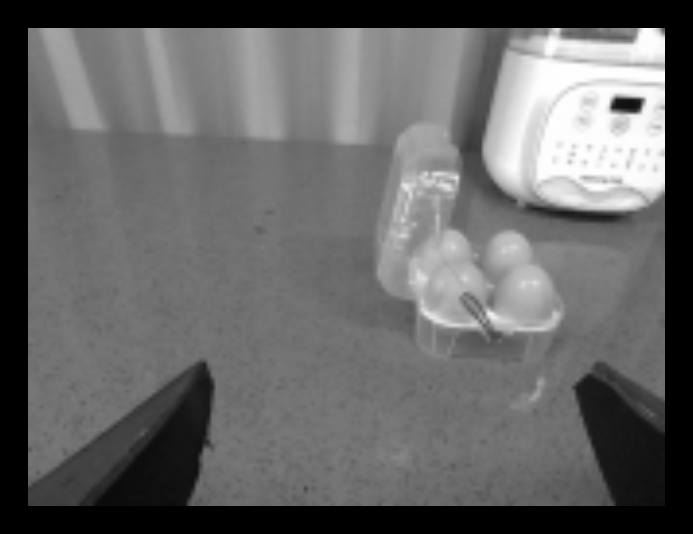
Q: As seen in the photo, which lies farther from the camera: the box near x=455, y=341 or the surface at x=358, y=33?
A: The surface at x=358, y=33.
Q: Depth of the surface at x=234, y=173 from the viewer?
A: About 623 millimetres.
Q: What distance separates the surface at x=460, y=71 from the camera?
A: About 698 millimetres.
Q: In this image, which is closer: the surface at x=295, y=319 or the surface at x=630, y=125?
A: The surface at x=295, y=319.
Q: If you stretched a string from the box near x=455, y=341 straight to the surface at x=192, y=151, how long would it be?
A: About 566 millimetres.
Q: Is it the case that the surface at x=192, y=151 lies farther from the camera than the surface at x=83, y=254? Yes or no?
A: Yes.
